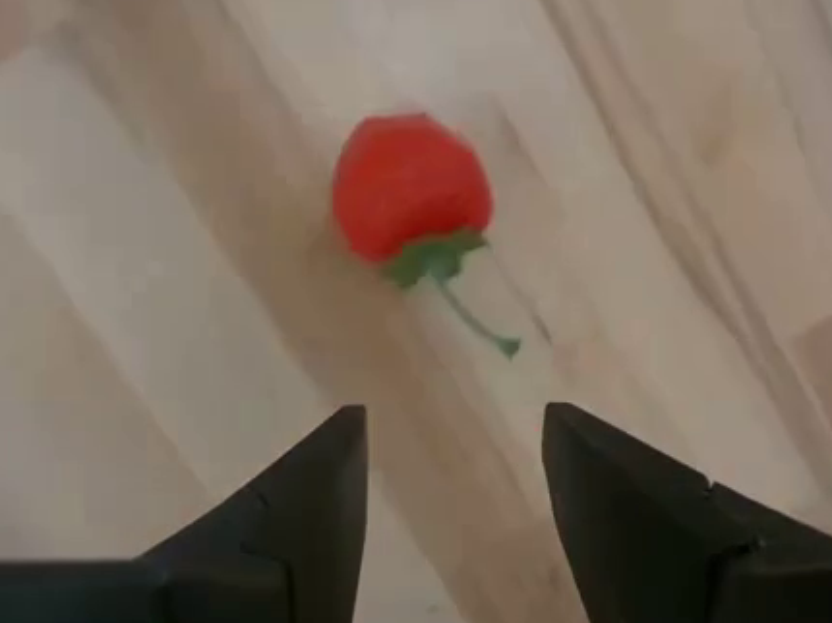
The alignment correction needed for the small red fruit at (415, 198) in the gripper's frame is 0.2 in left and 1.2 in up.
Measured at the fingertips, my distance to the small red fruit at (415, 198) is 2.4 in.
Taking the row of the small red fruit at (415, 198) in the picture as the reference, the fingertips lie below it.
